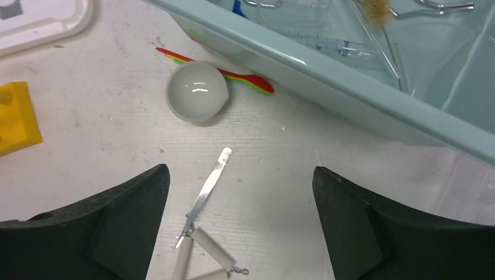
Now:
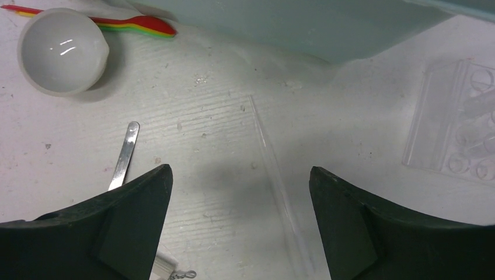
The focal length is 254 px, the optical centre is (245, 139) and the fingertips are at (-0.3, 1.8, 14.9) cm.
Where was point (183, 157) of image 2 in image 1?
[259, 182]
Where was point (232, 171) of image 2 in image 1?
[292, 201]
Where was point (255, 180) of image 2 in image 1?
[308, 210]
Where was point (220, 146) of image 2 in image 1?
[287, 180]
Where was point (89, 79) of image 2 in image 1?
[207, 112]
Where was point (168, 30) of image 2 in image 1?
[269, 88]
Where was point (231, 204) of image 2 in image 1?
[286, 224]
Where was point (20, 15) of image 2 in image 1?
[166, 56]
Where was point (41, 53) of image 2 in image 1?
[179, 87]
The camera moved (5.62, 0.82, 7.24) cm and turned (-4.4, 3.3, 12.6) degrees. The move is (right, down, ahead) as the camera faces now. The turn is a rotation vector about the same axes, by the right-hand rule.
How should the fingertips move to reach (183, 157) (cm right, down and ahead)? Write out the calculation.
In image 1: (259, 182)
Lens distortion: small
Corrected for the turn = (259, 182) rotated by (4.4, -3.3, -12.6) degrees = (251, 160)
Disparity in x = 251 - 183 = 68 px
Pixels from centre = 251 - 245 = 6 px
Depth = (focal length * move right - pixels from centre * move ahead) / disparity = (254 * 5.62 - 6 * 7.24) / 68 = (1427.48 - 43.44) / 68 = 1384.04 / 68 = 20.4 cm
Right of the camera = (x - centre x) * depth / focal length = (183 - 245) * 20.4 / 254 = -5.0 cm
Down from the camera = (y - centre y) * depth / focal length = (157 - 139) * 20.4 / 254 = 1.4 cm
From the fingertips = (right, down, depth) - fingertips = (-5.0, 1.4, 20.4) - (-0.3, 1.8, 14.9) = (-4.7, -0.4, 5.5) cm
Is that point where the fingertips would close? no
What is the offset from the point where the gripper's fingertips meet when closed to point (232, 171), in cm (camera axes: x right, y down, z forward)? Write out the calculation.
In image 1: (292, 201)
Lens distortion: small
Corrected for the turn = (292, 201) rotated by (4.4, -3.3, -12.6) degrees = (287, 170)
Disparity in x = 287 - 232 = 55 px
Pixels from centre = 287 - 245 = 42 px
Depth = (focal length * move right - pixels from centre * move ahead) / disparity = (254 * 5.62 - 42 * 7.24) / 55 = (1427.48 - 304.08) / 55 = 1123.4 / 55 = 20.4 cm
Right of the camera = (x - centre x) * depth / focal length = (232 - 245) * 20.4 / 254 = -1.0 cm
Down from the camera = (y - centre y) * depth / focal length = (171 - 139) * 20.4 / 254 = 2.6 cm
From the fingertips = (right, down, depth) - fingertips = (-1.0, 2.6, 20.4) - (-0.3, 1.8, 14.9) = (-0.7, 0.8, 5.5) cm
Is that point where the fingertips would close? no
